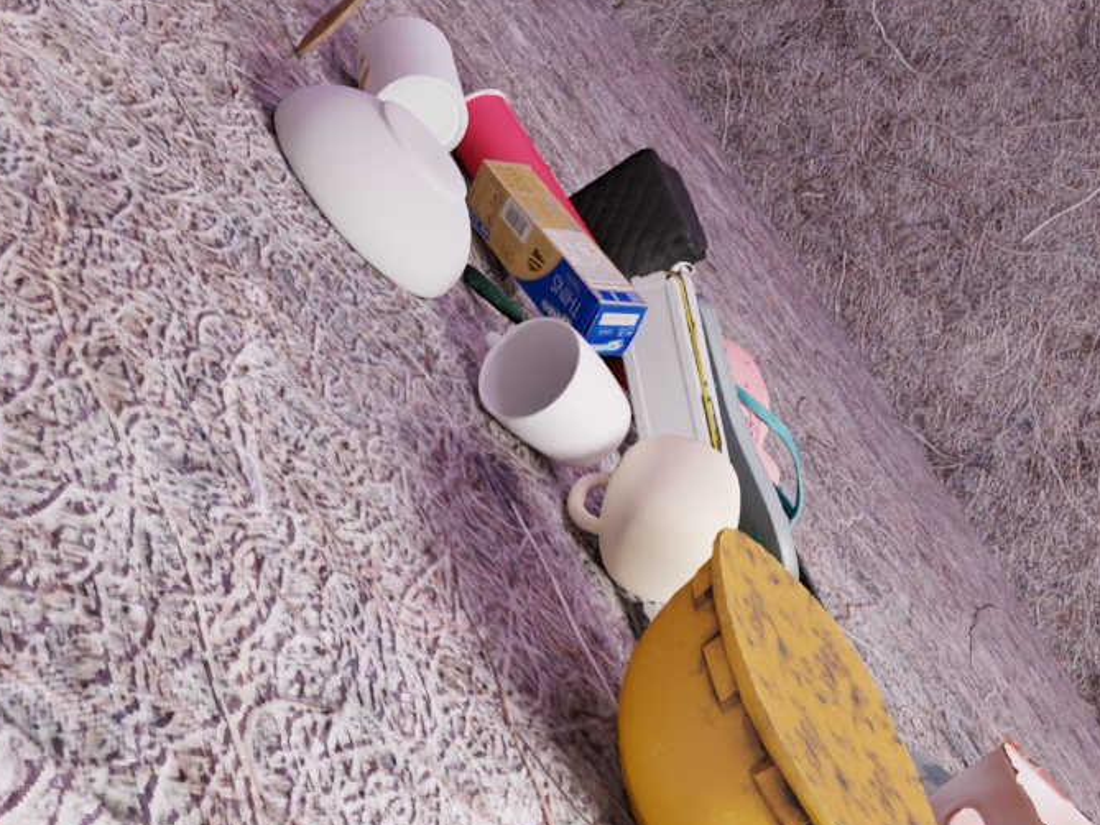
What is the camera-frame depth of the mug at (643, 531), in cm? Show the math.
Edge pixels: (601, 557), (733, 468)
Real size across the line of sight ≈ 11.1 cm
Size in pixels = √((733 − 601)² + (557 − 468)²) = 159 px
Focal length ≈ 1510 px
Distance from the camera = focal length × real size ÷ size in pixels = 1510 × 11.1 ÷ 159 = 105.4 cm
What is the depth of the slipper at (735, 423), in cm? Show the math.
Edge pixels: (699, 294), (799, 577)
Real size across the line of sight ≈ 25.5 cm
Size in pixels = √((799 − 699)² + (577 − 294)²) = 300 px
Distance from the camera = focal length × real size ÷ size in pixels = 1510 × 25.5 ÷ 300 = 128.3 cm
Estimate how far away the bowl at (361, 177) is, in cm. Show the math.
Edge pixels: (294, 91), (458, 283)
Real size across the line of sight ≈ 18.0 cm
Size in pixels = √((458 − 294)² + (283 − 91)²) = 253 px
Distance from the camera = focal length × real size ÷ size in pixels = 1510 × 18.0 ÷ 253 = 107.4 cm
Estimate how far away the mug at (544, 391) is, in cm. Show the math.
Edge pixels: (498, 340), (613, 454)
Real size across the line of sight ≈ 11.5 cm
Size in pixels = √((613 − 498)² + (454 − 340)²) = 162 px
Distance from the camera = focal length × real size ÷ size in pixels = 1510 × 11.5 ÷ 162 = 107.2 cm
